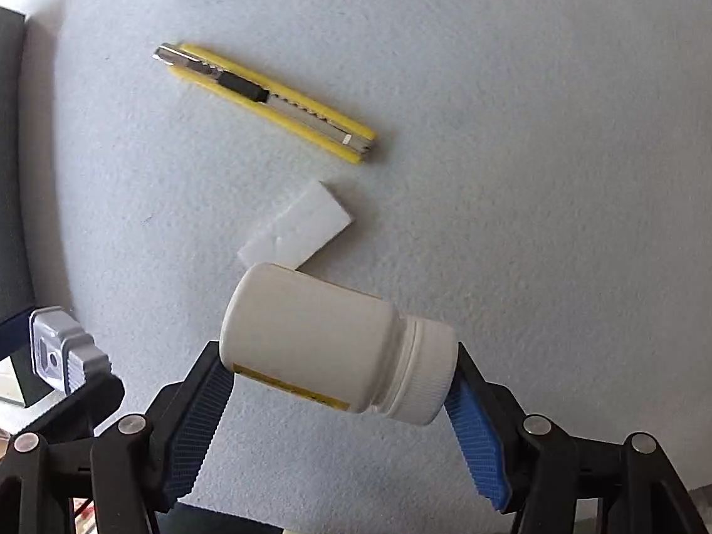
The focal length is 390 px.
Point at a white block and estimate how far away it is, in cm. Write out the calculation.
Pixel: (296, 227)
Edge pixels: (275, 215), (310, 257)
Apparent size = √((310 - 275)² + (257 - 215)²) = 55 px
True size ≈ 2.5 cm
Distance from the camera = focal length × true size / apparent size = 390 × 2.5 / 55 = 17.7 cm
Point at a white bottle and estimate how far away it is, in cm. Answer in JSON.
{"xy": [331, 353], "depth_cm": 9.2}
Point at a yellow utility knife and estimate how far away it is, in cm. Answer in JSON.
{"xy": [262, 102], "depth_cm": 16.4}
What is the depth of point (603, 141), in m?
0.149
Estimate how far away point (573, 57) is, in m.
0.146
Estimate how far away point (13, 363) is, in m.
0.169
